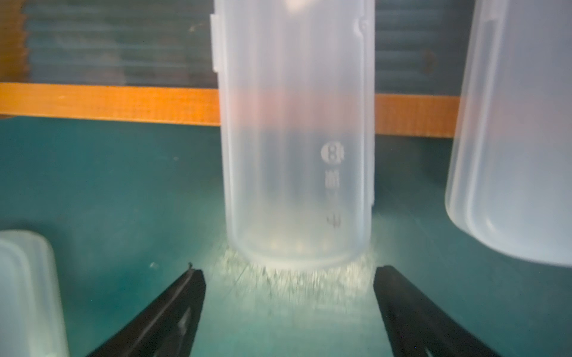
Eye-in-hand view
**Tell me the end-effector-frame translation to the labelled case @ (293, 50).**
0.2 centimetres left / 9.5 centimetres up / 4.8 centimetres forward

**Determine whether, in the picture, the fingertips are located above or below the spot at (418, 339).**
above

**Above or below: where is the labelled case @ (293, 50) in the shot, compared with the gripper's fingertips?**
above

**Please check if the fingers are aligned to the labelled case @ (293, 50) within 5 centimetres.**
no

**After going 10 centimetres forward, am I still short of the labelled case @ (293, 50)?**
no

